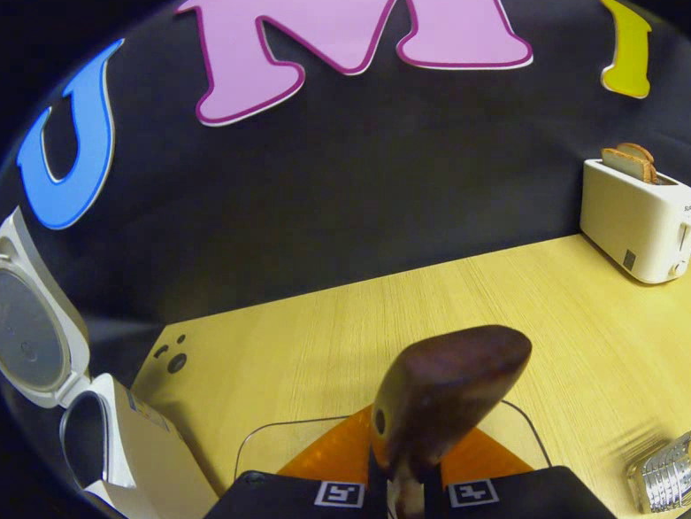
The spot at (x=432, y=480) is at a depth of 61 mm.
Looking at the spot at (x=526, y=477) and the spot at (x=456, y=80), the camera sits closer to the spot at (x=526, y=477).
The camera is separated from the spot at (x=362, y=135) by 284 mm.
The Euclidean distance from the spot at (x=426, y=451) to the spot at (x=362, y=135) measures 308 mm.
The spot at (x=456, y=80) lies at a distance from the spot at (x=432, y=480) of about 355 mm.
